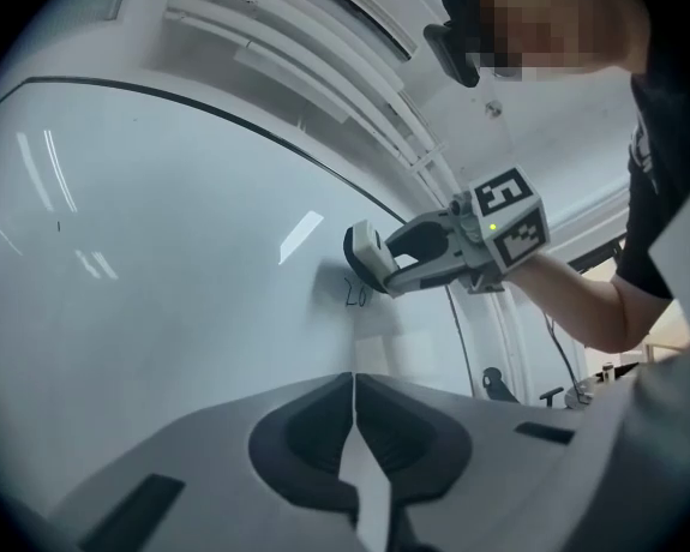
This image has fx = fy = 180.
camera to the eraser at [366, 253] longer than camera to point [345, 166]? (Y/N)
N.
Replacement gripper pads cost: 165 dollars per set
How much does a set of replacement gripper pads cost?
A set of replacement gripper pads costs 165 dollars.
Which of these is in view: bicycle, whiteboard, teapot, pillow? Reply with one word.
Whiteboard
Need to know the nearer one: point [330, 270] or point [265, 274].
point [265, 274]
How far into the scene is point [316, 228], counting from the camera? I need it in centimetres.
25.2
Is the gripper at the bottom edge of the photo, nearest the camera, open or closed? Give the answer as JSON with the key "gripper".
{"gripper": "closed"}
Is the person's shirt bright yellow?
No, the person's shirt is black.
